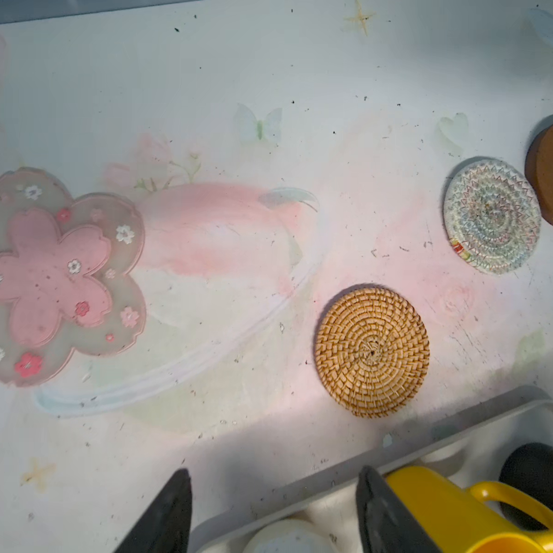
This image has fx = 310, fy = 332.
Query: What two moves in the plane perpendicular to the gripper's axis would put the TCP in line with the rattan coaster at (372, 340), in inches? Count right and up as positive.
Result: (3.4, -2.9)
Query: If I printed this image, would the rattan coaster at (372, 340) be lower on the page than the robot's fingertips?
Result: no
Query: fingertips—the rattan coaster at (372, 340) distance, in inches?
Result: 8.0
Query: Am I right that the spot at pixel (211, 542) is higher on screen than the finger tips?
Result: no
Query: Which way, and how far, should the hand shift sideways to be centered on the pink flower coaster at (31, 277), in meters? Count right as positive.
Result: -0.188
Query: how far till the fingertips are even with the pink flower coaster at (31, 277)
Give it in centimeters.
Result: 15.6
